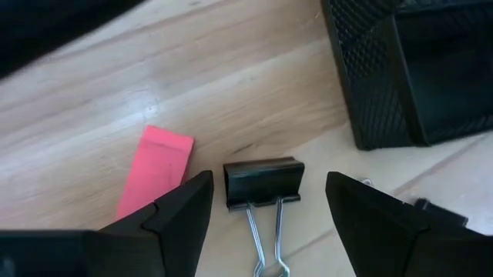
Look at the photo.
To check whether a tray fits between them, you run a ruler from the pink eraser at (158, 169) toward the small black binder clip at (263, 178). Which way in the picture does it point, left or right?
right
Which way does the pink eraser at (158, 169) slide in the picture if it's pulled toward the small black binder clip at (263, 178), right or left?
right
